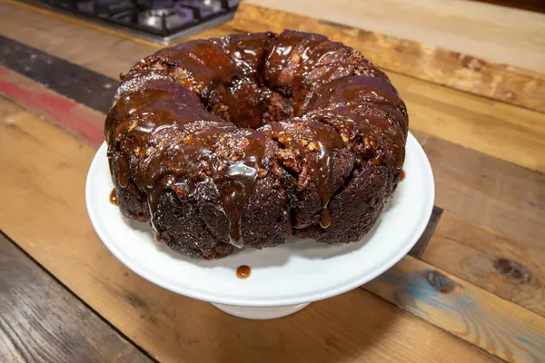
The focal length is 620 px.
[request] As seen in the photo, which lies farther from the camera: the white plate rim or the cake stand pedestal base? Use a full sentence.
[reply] Comparing how far the white plate rim and the cake stand pedestal base are from the camera, the farther is the cake stand pedestal base.
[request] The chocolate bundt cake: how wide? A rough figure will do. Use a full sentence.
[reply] The breadth of the chocolate bundt cake is about 0.24m.
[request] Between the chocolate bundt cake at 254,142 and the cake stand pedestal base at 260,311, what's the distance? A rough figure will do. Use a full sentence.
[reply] The distance separating the chocolate bundt cake at 254,142 and the cake stand pedestal base at 260,311 is roughly 0.17m.
